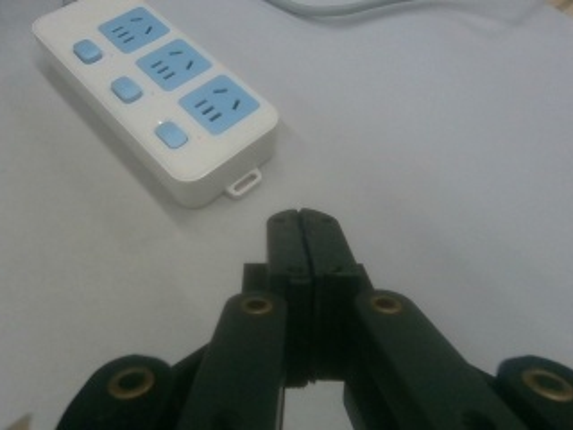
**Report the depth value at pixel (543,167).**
The camera depth at pixel (543,167) is 251 mm.

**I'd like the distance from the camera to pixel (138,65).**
Seen from the camera, pixel (138,65) lies at a depth of 222 mm.

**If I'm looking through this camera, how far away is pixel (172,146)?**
From the lens, pixel (172,146) is about 198 mm away.

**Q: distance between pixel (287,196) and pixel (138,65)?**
The estimated distance from pixel (138,65) to pixel (287,196) is 116 mm.

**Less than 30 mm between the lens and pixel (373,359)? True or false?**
False

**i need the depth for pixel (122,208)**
By my estimate, pixel (122,208) is 211 mm from the camera.

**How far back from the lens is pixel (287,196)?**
The z-distance from the camera to pixel (287,196) is 225 mm.

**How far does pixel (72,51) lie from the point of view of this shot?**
From the lens, pixel (72,51) is about 224 mm away.

